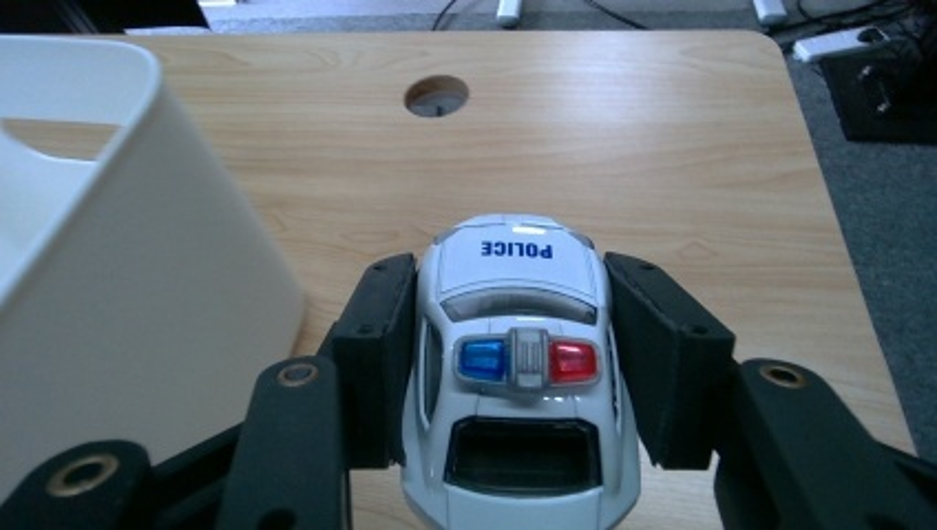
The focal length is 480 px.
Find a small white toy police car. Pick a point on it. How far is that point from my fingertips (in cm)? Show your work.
Where the fingertips would meet: at (505, 292), depth: about 11.2 cm
Small white toy police car: at (522, 438), depth: about 7.9 cm
Ahead = object depth - fingertip depth = 7.9 - 11.2 = -3.3 cm
Right of the fingertips: about 0.0 cm
Down from the fingertips: about 2.2 cm
Straight-line distance = sqrt(ahead^2 + right^2 + down^2) = sqrt((-3.3)^2 + 0.0^2 + 2.2^2) = 4.0 cm
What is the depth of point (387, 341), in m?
0.073
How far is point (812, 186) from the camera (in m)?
0.282
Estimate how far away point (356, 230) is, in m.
0.298
